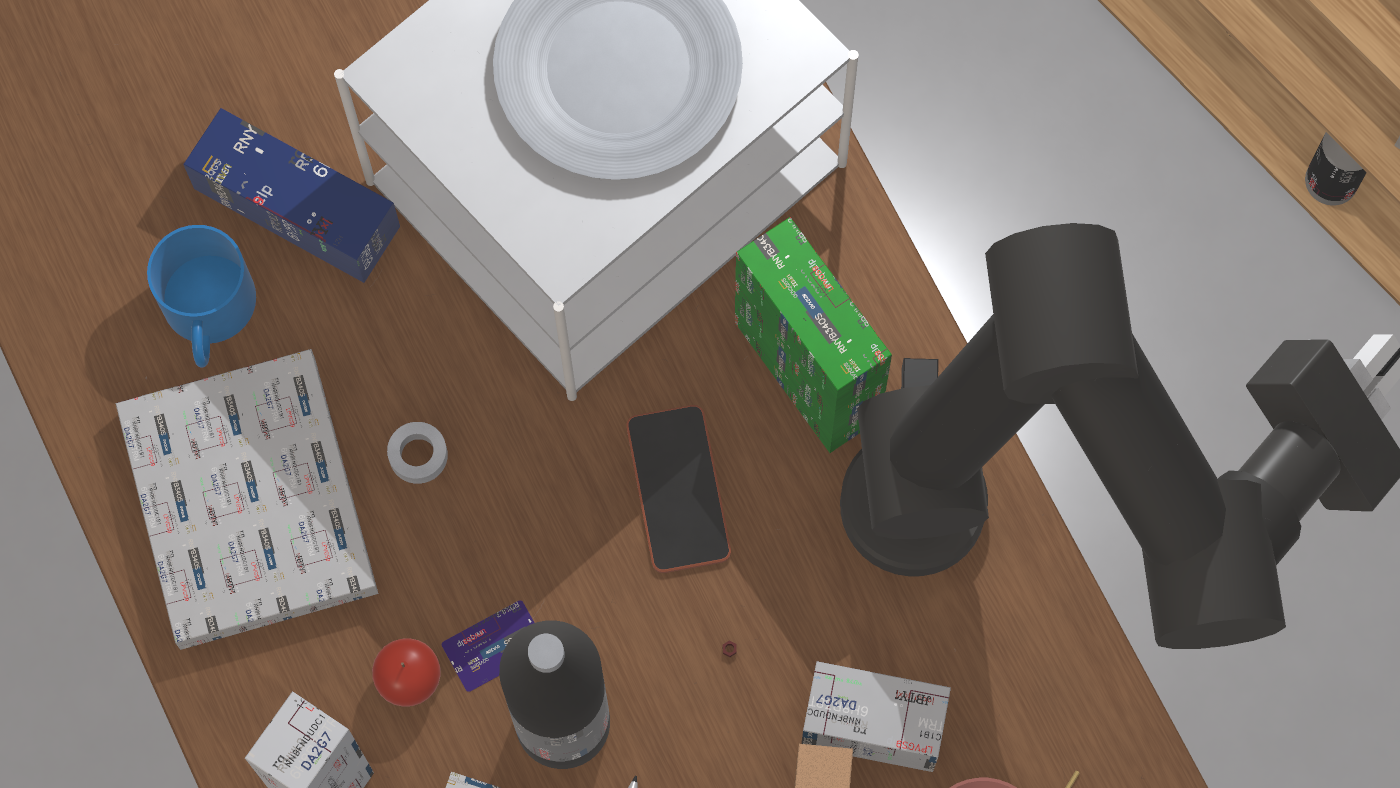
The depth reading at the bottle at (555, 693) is 2.72 m.
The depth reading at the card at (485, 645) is 3.00 m.
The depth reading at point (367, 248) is 3.05 m.
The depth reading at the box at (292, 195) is 3.06 m.
